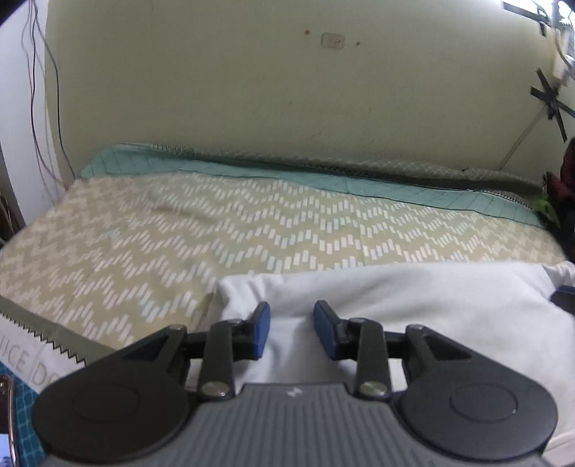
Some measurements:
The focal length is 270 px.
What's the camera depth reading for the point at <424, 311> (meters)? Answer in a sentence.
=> It's 0.148 m away.
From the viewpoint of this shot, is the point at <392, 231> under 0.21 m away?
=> No
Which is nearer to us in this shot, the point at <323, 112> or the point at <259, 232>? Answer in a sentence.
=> Pretty sure it's the point at <259, 232>.
